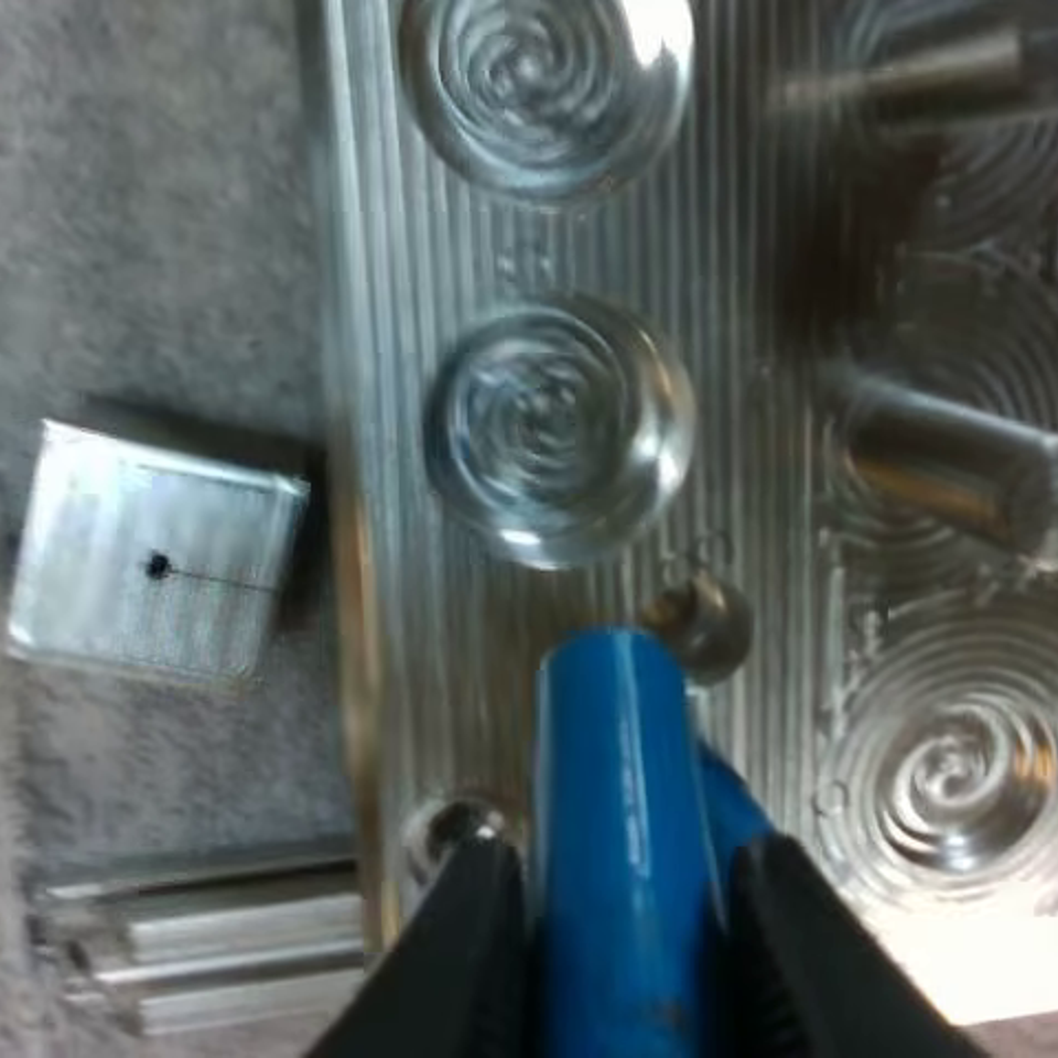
To grasp the square metal block near (155, 549), what opening width is needed (meters)? Just the number.

0.040

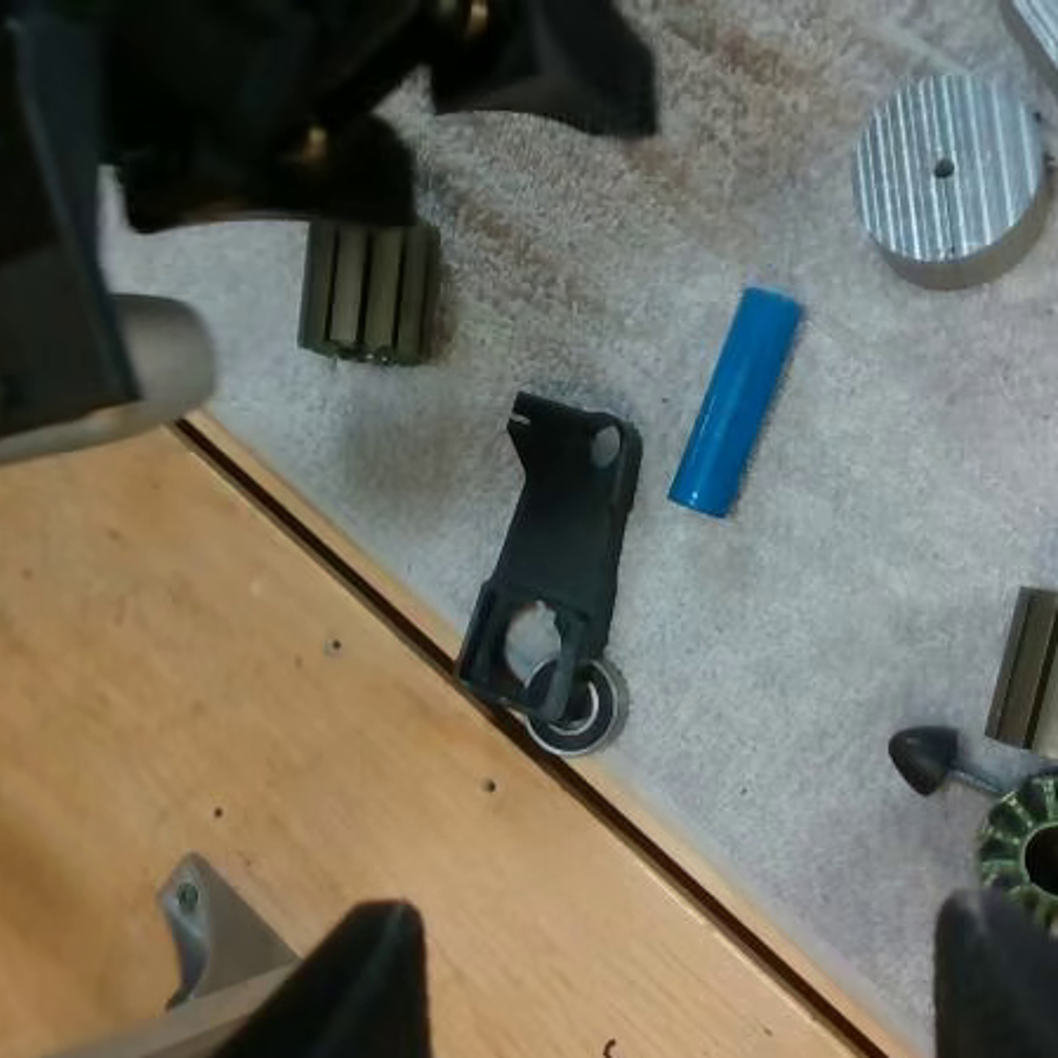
To grasp the blue cylinder, what opening width is needed (meters)? Just the number.

0.017

